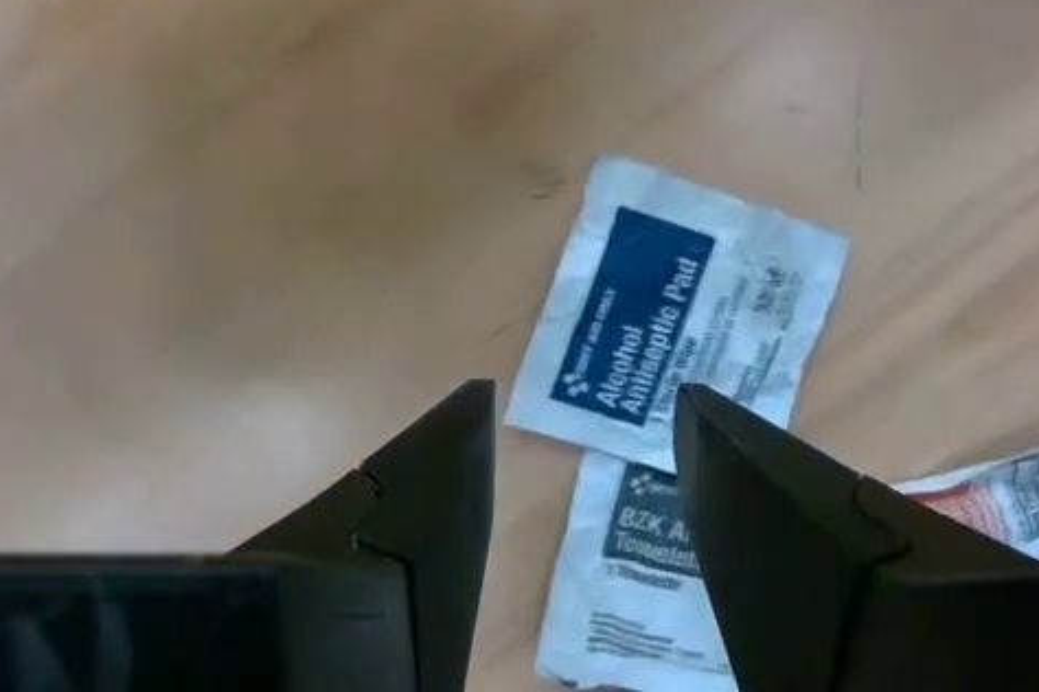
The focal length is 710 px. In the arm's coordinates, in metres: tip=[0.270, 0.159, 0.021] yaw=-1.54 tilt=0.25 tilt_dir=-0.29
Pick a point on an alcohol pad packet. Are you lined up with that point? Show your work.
Alcohol pad packet: at (678, 320)
Spot straight below the gripper: (568, 394)
Gap right in the image ≈ 0.020 m
Gap up in the image ≈ 0.013 m
Image right, in the arm's axes = (cos(yaw), sin(yaw)) = (cos(-1.54), sin(-1.54)) = (0.031, -1.000)
Image up, in the arm's axes = (-sin(yaw), cos(yaw)) = (1.000, 0.031)
Move = gap right × image right + gap up × image up = 0.020 × (0.031, -1.000) + 0.013 × (1.000, 0.031) = (0.014, -0.020) m
Goal = tip + move = (0.270, 0.159) + (0.014, -0.020) = (0.284, 0.139) m
Distance to move = √(0.014² + (-0.020)²) = 0.024 m
Lined up (within 0.02 m)? 0.024 ≥ 0.02, so no
